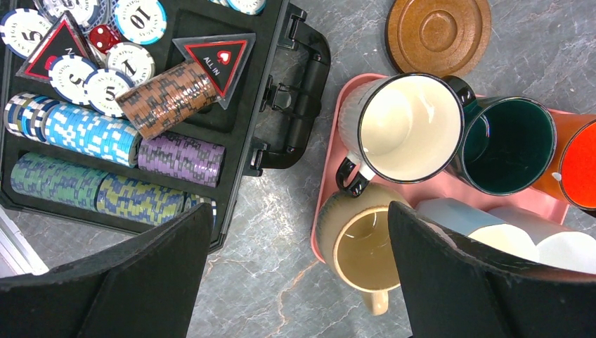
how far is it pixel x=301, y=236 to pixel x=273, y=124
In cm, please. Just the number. 13.6
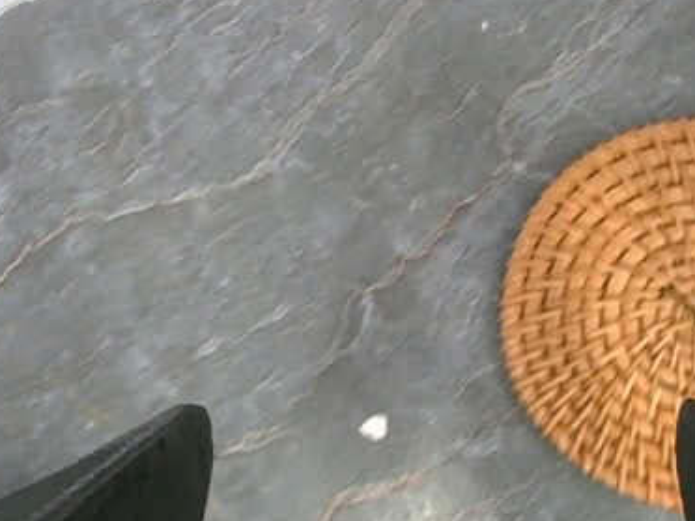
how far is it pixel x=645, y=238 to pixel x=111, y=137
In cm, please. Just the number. 14.9
